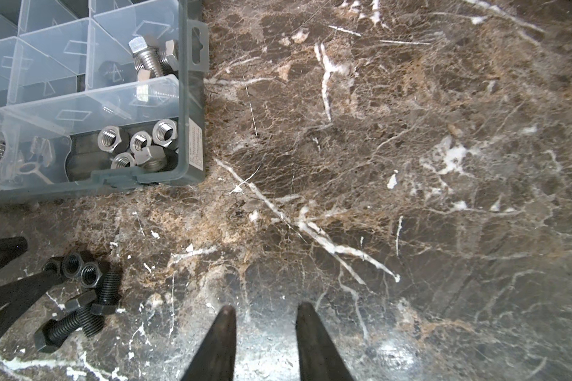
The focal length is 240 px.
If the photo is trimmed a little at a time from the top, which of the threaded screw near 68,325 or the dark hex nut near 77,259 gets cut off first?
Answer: the dark hex nut
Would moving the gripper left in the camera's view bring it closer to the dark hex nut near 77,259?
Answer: yes
